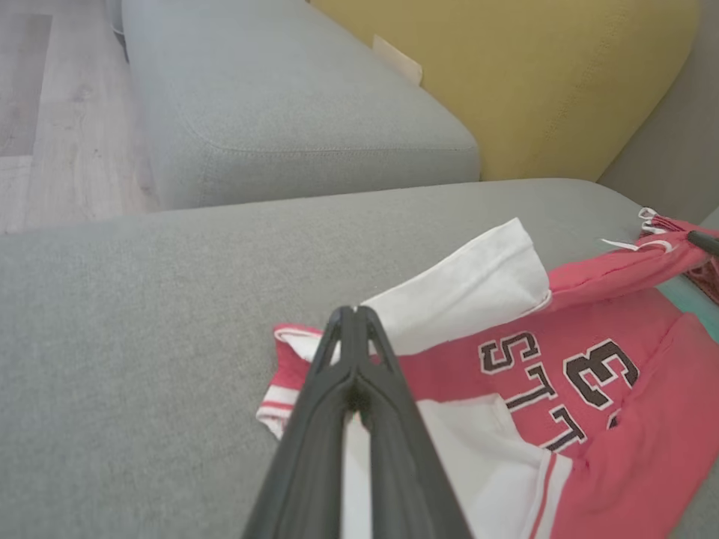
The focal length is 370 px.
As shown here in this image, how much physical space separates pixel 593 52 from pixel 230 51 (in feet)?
2.000

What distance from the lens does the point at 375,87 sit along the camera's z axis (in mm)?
700

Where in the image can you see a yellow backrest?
(532, 83)

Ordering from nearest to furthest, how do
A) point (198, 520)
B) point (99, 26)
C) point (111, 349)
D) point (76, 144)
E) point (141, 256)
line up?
1. point (198, 520)
2. point (111, 349)
3. point (141, 256)
4. point (76, 144)
5. point (99, 26)

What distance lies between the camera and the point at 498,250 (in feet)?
0.585

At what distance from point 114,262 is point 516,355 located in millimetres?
299

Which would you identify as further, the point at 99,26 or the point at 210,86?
the point at 99,26

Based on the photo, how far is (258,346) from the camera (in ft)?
0.749

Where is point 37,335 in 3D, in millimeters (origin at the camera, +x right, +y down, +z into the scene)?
(-189, 39, 202)

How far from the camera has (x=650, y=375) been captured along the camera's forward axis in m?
0.279

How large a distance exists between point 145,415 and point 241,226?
17.9 cm

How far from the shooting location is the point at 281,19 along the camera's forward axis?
88.1cm

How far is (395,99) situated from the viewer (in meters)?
0.690

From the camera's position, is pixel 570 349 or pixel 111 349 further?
pixel 570 349

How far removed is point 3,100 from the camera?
3.308ft

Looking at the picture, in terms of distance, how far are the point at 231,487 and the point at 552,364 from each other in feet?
0.762

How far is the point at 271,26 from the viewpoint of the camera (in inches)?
31.91

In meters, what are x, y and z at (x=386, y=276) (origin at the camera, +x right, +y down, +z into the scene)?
(0.022, 0.006, 0.304)
